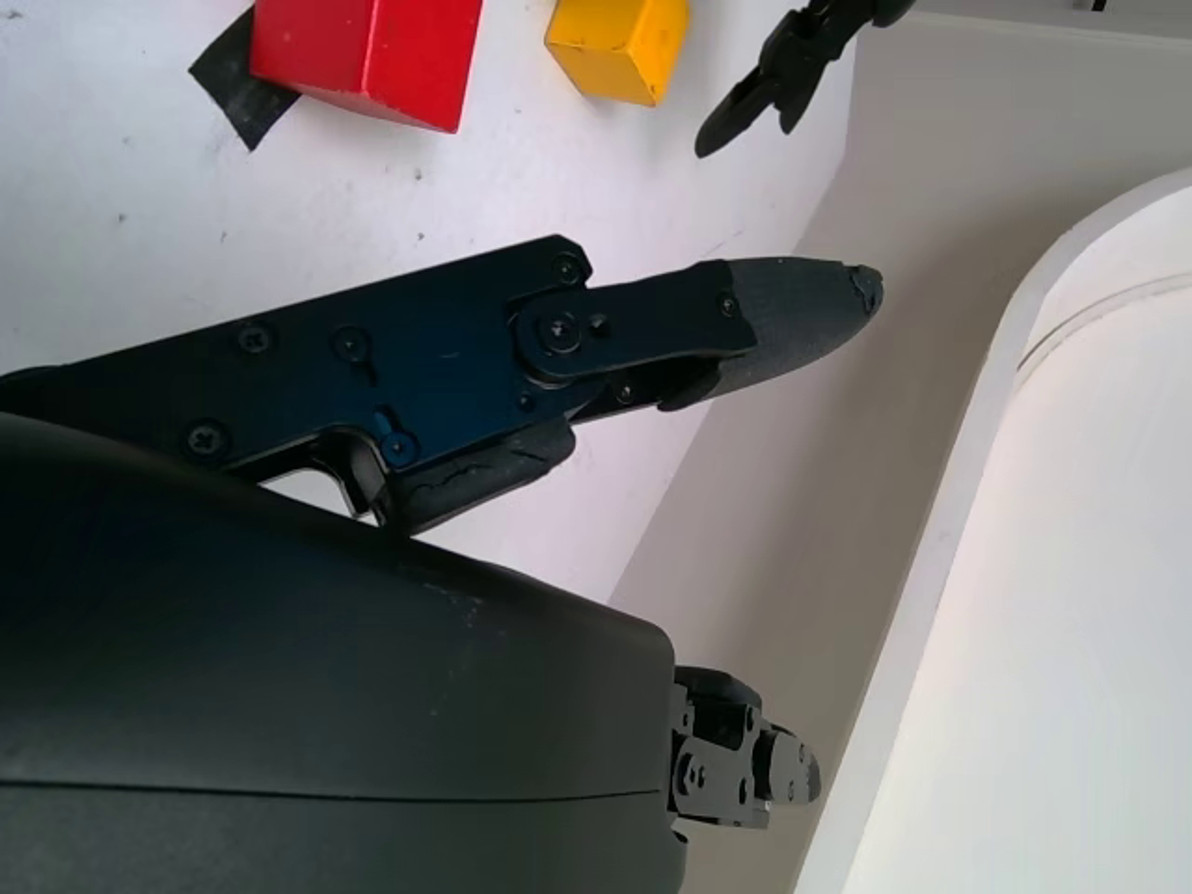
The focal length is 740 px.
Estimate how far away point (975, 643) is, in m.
0.719
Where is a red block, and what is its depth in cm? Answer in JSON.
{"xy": [392, 60], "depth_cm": 20.5}
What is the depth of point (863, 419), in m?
0.817
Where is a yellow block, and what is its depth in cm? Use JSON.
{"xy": [619, 47], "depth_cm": 31.7}
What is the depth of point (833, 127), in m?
0.806
